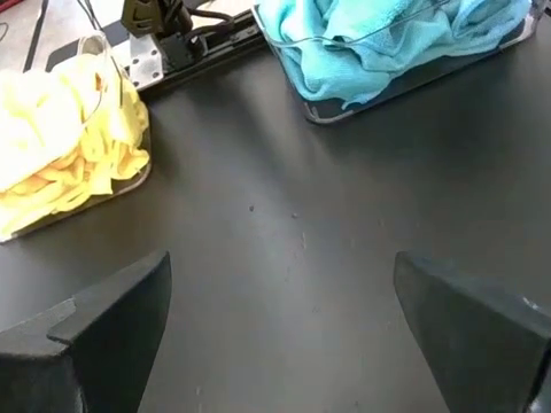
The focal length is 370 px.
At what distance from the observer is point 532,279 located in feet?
0.833

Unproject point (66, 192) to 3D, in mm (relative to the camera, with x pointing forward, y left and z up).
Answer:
(386, 227, 16)

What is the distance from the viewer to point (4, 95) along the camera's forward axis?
0.367 meters

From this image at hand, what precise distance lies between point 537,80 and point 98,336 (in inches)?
15.59

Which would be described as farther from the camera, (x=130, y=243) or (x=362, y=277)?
(x=130, y=243)

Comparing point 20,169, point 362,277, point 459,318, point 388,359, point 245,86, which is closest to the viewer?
point 459,318

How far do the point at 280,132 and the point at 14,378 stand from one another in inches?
14.17

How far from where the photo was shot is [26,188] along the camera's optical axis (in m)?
0.370

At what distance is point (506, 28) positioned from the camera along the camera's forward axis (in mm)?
344

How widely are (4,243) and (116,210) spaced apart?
0.158 m

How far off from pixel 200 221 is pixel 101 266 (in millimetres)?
112

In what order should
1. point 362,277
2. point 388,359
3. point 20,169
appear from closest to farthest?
point 388,359
point 362,277
point 20,169

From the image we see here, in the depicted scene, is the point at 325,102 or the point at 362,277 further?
the point at 325,102

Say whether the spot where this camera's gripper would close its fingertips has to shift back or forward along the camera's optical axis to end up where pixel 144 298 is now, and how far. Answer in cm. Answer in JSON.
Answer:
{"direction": "back", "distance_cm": 2.7}

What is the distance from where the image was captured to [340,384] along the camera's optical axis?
0.822 feet

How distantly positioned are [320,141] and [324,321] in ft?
0.570

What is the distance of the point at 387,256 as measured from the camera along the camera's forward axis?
289mm

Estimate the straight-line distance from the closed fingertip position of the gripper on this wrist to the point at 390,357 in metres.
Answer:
0.179

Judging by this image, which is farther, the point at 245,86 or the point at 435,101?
the point at 245,86

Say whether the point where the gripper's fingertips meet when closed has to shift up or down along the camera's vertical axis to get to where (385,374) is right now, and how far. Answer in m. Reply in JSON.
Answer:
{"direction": "down", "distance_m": 0.090}

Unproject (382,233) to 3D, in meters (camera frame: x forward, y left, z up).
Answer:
(0.300, -0.084, -0.021)

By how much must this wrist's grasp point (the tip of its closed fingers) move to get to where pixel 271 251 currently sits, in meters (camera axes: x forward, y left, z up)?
(0.209, 0.007, -0.019)

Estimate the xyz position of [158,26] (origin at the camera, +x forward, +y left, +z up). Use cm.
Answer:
(42.0, 13.5, 20.7)

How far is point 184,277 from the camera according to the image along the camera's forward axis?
32.9cm

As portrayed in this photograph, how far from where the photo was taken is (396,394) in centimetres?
24.0

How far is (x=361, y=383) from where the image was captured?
0.248 m

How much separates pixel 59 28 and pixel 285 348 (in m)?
3.261
